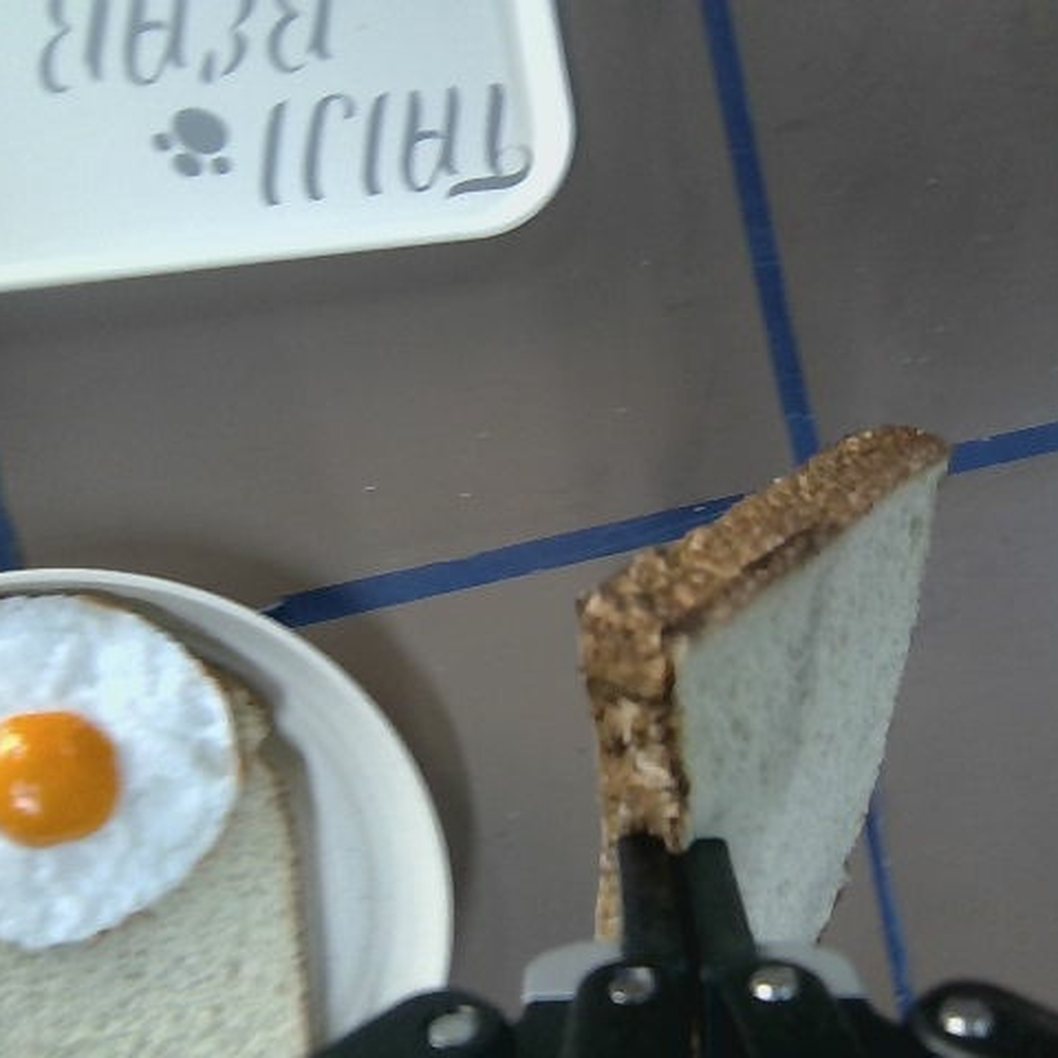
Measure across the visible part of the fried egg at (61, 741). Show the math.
True size ≈ 9.0 cm
Opposite edges: (61, 596), (61, 942)
Apparent size = 942 - 596 = 346 px
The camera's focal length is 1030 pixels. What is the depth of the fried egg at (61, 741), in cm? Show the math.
Distance from the camera = focal length * true size / apparent size = 1030 * 9.0 / 346 = 26.8 cm
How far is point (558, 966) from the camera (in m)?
0.123
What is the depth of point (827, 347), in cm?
34.1
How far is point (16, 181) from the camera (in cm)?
27.9
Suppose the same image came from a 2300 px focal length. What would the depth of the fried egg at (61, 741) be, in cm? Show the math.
Distance from the camera = focal length * true size / apparent size = 2300 * 9.0 / 346 = 59.8 cm
